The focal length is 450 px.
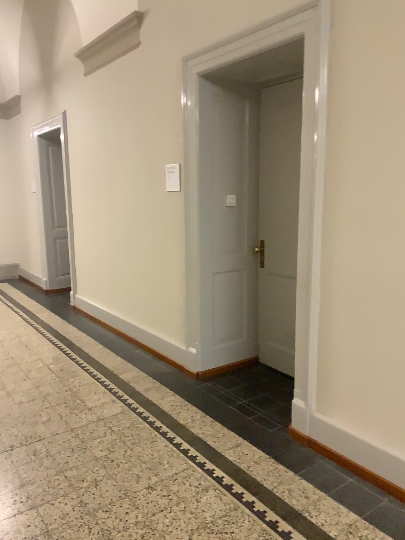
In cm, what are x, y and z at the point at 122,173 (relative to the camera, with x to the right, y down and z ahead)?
(-80, -91, 451)

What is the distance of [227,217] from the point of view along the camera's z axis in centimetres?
363

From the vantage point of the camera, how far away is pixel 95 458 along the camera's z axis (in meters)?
2.58

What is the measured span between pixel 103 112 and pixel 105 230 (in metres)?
1.25

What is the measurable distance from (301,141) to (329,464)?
1.80 meters

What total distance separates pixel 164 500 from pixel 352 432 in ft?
3.46

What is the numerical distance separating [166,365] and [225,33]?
264 centimetres

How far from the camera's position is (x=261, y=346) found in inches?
153

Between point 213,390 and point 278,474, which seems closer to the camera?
point 278,474

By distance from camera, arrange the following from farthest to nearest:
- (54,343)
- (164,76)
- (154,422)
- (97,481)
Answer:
(54,343), (164,76), (154,422), (97,481)

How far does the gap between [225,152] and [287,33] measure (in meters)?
1.09

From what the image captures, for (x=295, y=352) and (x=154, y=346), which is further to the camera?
(x=154, y=346)

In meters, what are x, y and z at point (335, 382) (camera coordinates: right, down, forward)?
(0.76, 0.67, 2.55)

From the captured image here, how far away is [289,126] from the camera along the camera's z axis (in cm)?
349

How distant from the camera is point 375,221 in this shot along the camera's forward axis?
2.23m

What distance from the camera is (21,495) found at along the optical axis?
226 centimetres

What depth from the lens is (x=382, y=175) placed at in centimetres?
217

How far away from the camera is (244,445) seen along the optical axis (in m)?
2.68

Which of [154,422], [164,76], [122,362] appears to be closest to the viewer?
[154,422]

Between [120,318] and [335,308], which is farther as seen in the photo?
[120,318]

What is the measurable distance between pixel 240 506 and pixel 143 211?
107 inches

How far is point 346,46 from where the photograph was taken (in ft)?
7.47

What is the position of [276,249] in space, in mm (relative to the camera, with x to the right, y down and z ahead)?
(616, -125, 3703)
